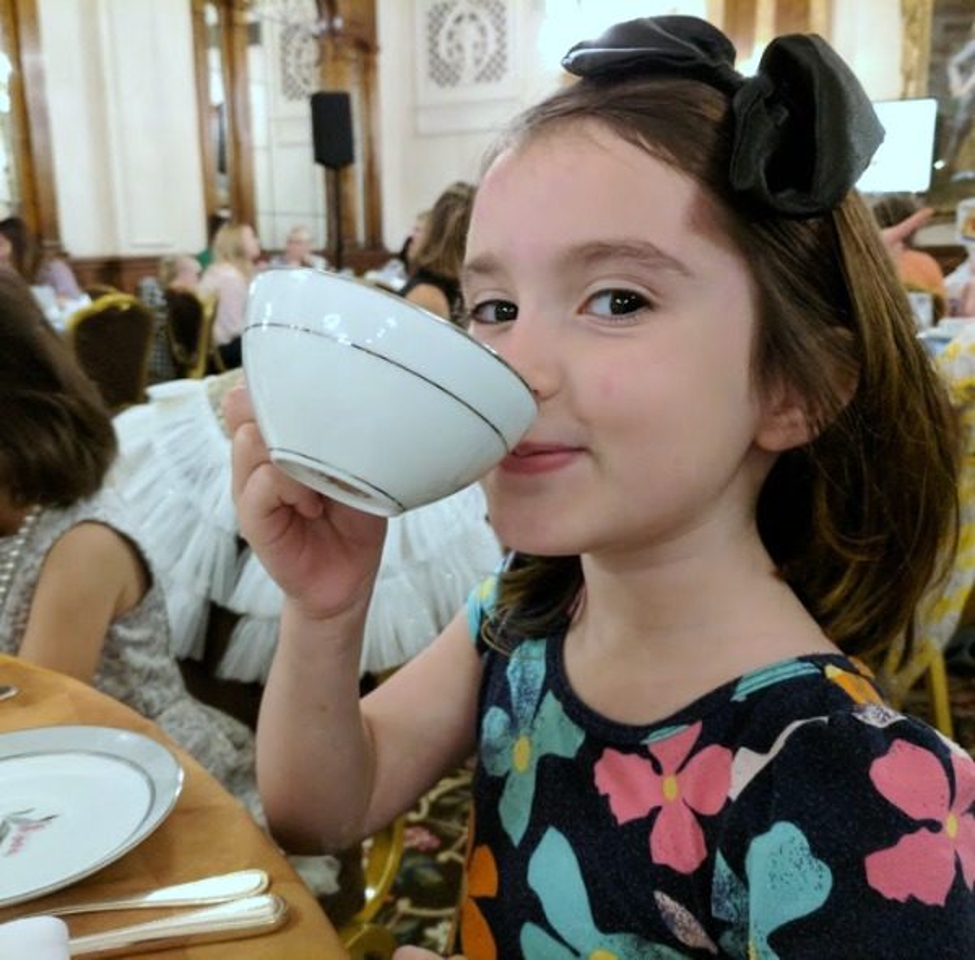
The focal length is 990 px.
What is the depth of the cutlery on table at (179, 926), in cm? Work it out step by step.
Opposite edges: (70, 952), (288, 910)
True size ≈ 12.9 cm
Size in the image = √((288 - 70)² + (952 - 910)²) = 222 px
Depth = focal length × true size / size in the image = 990 × 12.9 / 222 = 57.5 cm
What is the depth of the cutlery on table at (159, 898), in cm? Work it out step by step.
Opposite edges: (54, 916), (267, 873)
True size ≈ 13.2 cm
Size in the image = √((267 - 54)² + (916 - 873)²) = 217 px
Depth = focal length × true size / size in the image = 990 × 13.2 / 217 = 60.2 cm
